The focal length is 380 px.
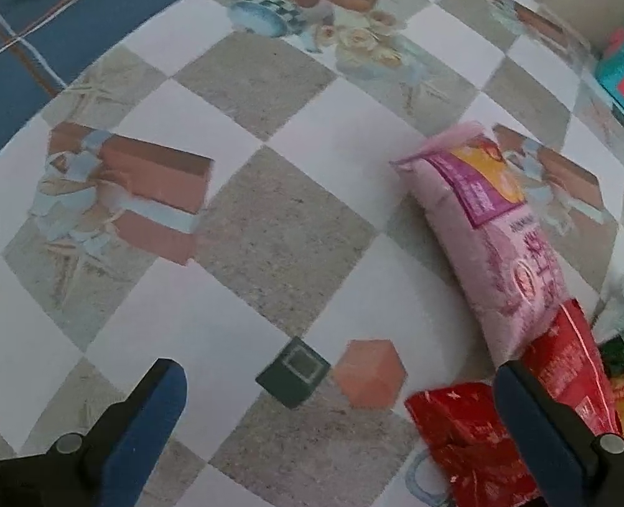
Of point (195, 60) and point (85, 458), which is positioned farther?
point (195, 60)

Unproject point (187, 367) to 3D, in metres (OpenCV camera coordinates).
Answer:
(-0.049, 0.044, 0.139)

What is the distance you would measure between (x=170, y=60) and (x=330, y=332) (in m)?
0.162

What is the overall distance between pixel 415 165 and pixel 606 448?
12.2 centimetres

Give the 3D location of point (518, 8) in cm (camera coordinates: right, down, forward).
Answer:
(18.1, -22.3, 25.4)

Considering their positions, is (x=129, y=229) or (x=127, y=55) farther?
(x=127, y=55)

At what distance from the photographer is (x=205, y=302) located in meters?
0.148

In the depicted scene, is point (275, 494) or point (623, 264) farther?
point (623, 264)

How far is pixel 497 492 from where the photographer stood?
0.399 ft

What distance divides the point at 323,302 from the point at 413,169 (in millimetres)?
65

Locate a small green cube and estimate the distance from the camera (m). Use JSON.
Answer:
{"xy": [292, 369], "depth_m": 0.145}

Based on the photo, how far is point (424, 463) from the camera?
141mm

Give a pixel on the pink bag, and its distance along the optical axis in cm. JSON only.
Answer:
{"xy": [494, 226], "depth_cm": 13.7}

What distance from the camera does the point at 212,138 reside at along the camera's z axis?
0.552ft

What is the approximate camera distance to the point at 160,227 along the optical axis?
153mm

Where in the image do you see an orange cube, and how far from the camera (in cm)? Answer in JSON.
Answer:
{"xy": [370, 372], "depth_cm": 15.0}

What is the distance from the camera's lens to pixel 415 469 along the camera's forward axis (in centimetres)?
14.0

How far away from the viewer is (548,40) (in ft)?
0.814

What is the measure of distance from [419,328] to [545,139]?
0.514 ft

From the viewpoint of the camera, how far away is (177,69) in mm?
177
